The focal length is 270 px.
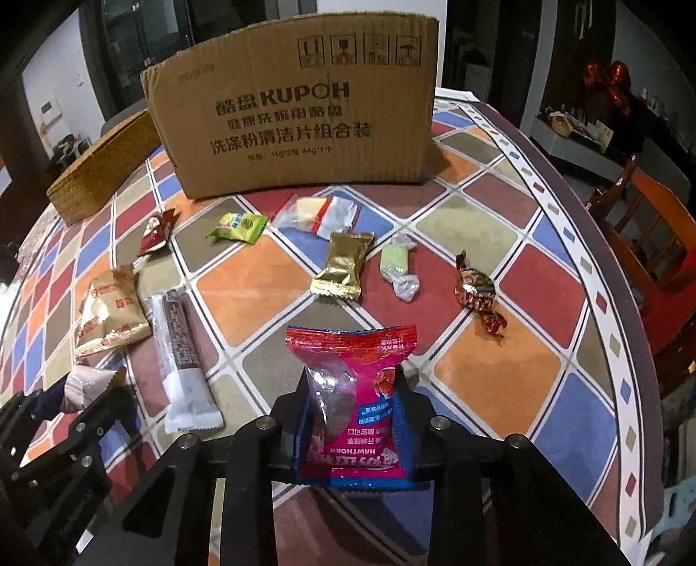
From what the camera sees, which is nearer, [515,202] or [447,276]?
[447,276]

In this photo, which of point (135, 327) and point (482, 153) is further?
point (482, 153)

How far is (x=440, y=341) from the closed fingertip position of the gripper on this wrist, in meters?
0.051

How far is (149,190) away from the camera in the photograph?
0.267m

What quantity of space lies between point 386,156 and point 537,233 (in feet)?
0.477

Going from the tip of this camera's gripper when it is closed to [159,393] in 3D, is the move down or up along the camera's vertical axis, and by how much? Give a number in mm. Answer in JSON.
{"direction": "down", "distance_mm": 22}

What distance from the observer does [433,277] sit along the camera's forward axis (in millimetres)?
166

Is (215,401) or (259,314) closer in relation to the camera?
(215,401)

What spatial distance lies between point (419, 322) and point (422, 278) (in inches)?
1.23

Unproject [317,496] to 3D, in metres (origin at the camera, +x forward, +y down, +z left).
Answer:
(0.102, 0.092, 0.016)

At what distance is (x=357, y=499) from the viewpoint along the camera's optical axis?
0.330ft

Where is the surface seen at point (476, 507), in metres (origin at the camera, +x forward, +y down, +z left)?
(0.041, 0.045, -0.027)

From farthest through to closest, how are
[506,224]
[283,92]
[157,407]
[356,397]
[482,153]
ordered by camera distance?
1. [482,153]
2. [506,224]
3. [283,92]
4. [157,407]
5. [356,397]

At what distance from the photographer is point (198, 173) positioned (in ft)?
0.650

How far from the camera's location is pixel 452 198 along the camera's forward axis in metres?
0.210

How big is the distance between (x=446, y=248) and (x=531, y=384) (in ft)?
0.352

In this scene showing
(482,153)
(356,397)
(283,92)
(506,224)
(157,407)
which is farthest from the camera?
(482,153)

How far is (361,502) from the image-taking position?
100 millimetres

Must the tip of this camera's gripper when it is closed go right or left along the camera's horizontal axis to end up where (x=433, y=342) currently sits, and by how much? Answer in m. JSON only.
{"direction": "right", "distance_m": 0.044}

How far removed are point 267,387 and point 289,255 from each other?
91 mm

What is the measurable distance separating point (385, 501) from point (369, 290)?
11.8 centimetres

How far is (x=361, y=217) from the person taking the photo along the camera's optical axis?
199mm

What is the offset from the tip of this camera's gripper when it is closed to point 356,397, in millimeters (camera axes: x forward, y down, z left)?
(-36, -1, -1)

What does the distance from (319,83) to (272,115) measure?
44 millimetres

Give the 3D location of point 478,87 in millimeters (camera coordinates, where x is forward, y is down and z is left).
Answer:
(2217, -2574, -1537)

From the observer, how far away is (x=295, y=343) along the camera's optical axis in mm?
106

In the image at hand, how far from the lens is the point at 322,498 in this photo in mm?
101
